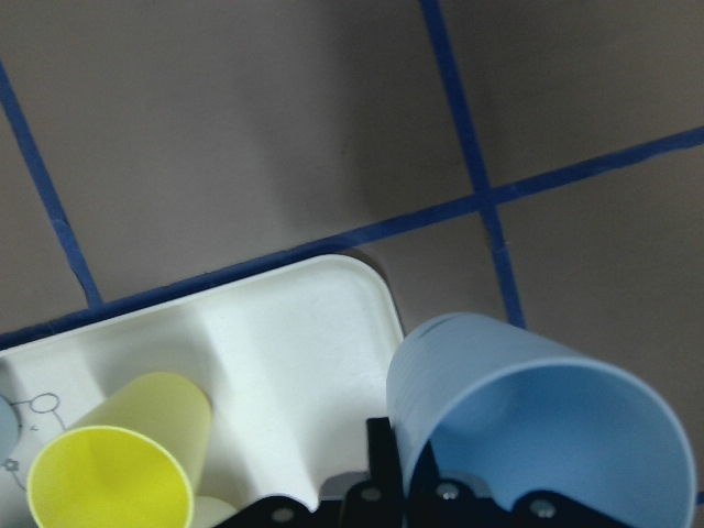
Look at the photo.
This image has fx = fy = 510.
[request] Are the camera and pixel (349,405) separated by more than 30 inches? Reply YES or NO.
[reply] NO
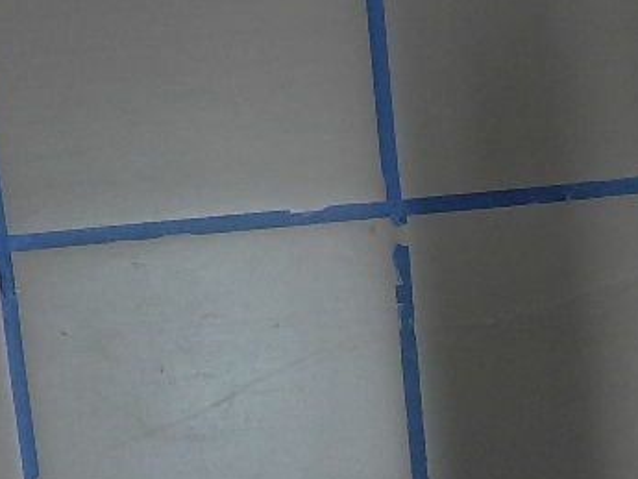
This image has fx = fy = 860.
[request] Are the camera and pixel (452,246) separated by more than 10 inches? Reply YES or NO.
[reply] YES
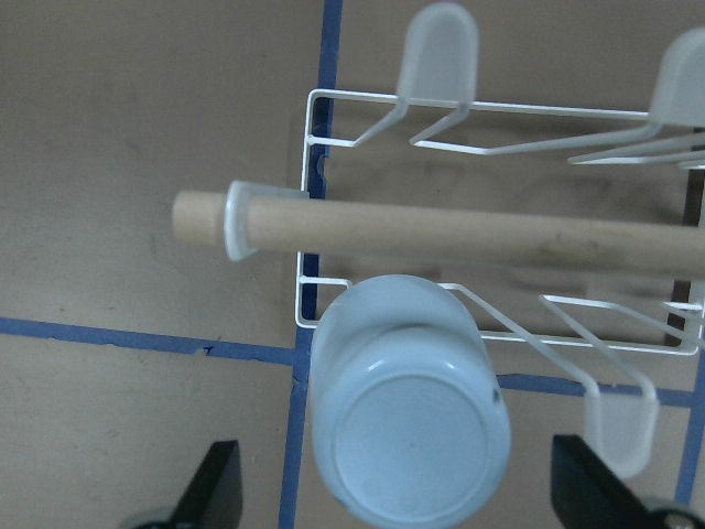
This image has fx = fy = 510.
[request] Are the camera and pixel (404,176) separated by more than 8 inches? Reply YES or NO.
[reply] YES
